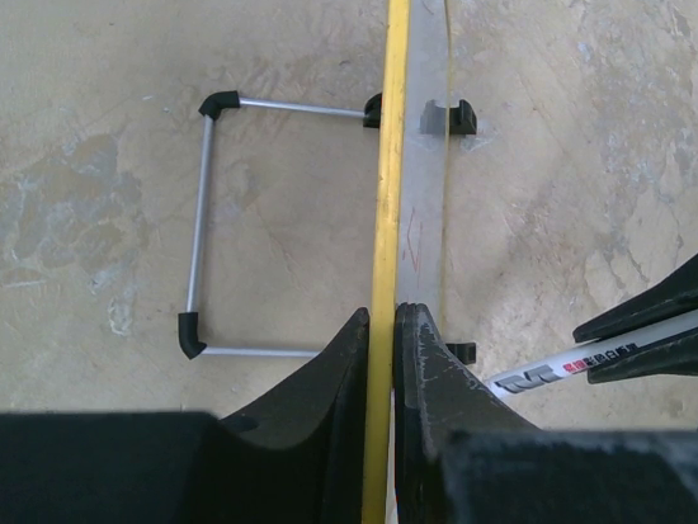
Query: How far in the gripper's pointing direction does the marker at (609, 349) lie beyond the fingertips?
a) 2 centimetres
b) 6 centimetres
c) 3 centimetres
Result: a
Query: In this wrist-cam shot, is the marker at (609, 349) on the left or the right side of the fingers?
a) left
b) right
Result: b
